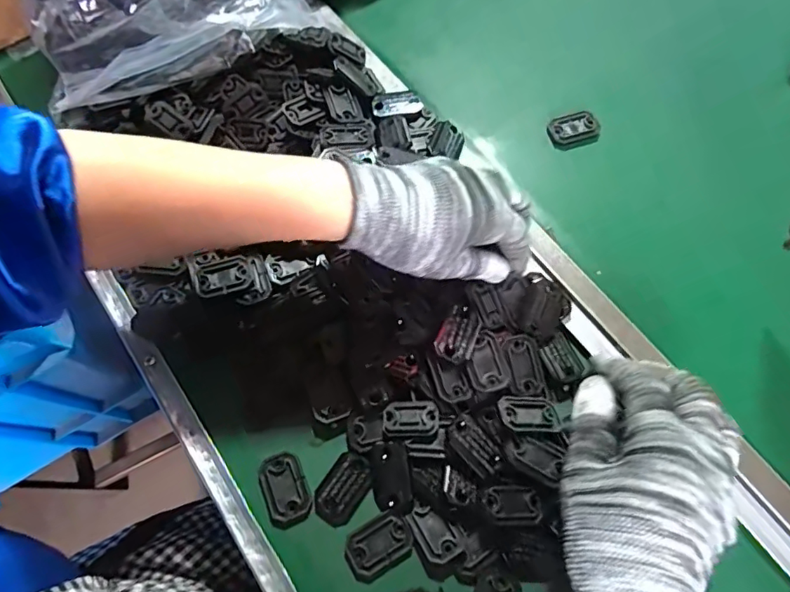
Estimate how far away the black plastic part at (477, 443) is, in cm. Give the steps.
Endpoints: (453, 421), (497, 472)
True span ≈ 4.2 cm
Apparent span = sqrt((497 - 453)^2 + (472 - 421)^2) = 67 px
Focal length ≈ 520 px
Distance = focal length * true span / apparent span = 520 * 4.2 / 67 = 32.6 cm
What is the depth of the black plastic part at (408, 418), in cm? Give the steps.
Endpoints: (382, 419), (440, 418)
True span ≈ 3.8 cm
Apparent span = sqrt((440 - 382)^2 + (419 - 418)^2) = 58 px
Distance = focal length * true span / apparent span = 520 * 3.8 / 58 = 34.1 cm
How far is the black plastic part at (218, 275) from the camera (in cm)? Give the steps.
Endpoints: (192, 281), (252, 273)
True span ≈ 4.5 cm
Apparent span = sqrt((252 - 192)^2 + (281 - 273)^2) = 61 px
Distance = focal length * true span / apparent span = 520 * 4.5 / 61 = 38.4 cm
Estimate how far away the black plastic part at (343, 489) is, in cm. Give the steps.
Endpoints: (364, 458), (322, 519)
True span ≈ 4.9 cm
Apparent span = sqrt((364 - 322)^2 + (519 - 458)^2) = 74 px
Distance = focal length * true span / apparent span = 520 * 4.9 / 74 = 34.4 cm
